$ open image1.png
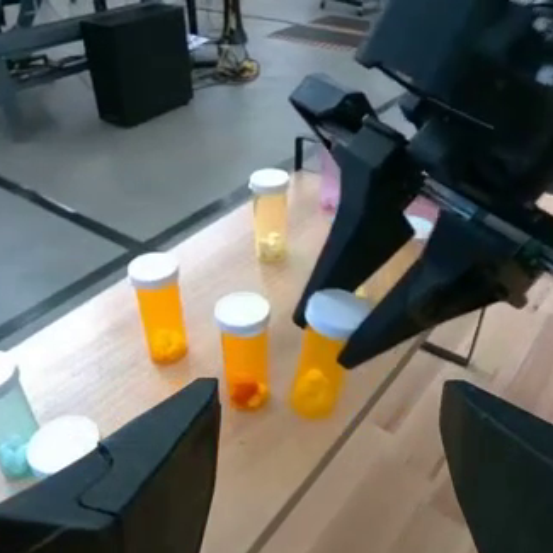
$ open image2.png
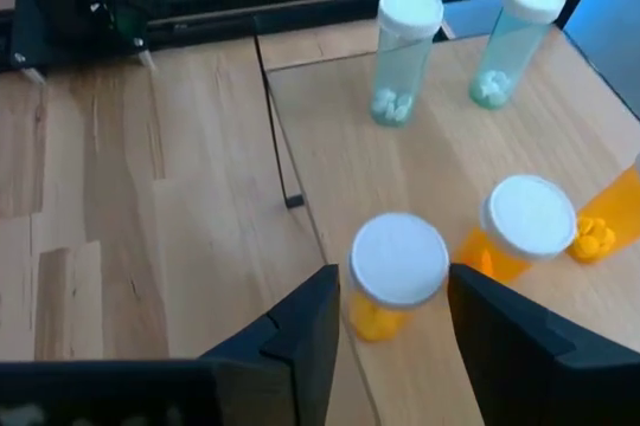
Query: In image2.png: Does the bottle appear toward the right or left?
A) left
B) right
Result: B
